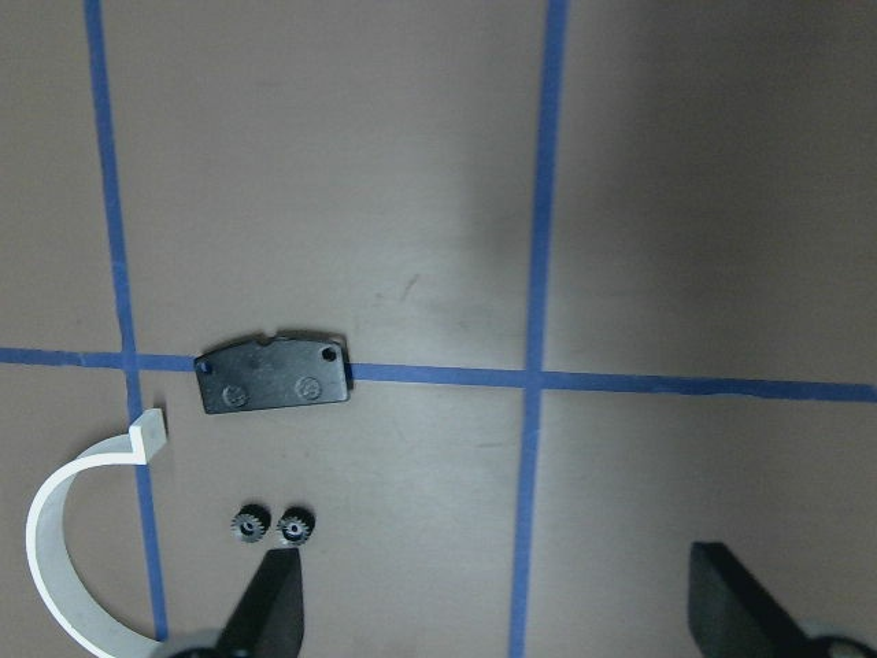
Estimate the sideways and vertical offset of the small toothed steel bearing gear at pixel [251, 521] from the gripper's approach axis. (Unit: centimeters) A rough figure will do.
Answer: left: 13 centimetres, down: 9 centimetres
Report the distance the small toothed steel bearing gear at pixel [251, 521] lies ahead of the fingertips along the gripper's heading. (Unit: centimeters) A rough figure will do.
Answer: 22 centimetres
